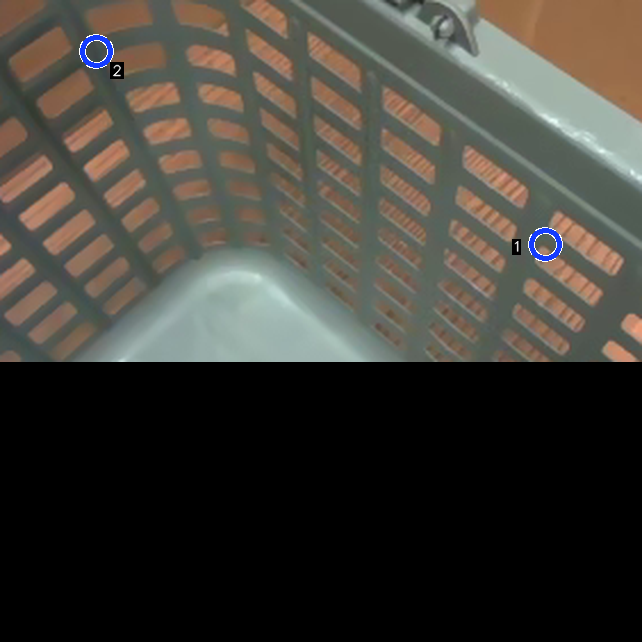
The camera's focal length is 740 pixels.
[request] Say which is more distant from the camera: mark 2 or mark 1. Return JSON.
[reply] {"estimate": "mark 2"}
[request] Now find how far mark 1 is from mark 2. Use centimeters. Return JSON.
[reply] {"estimate_cm": 20.7}
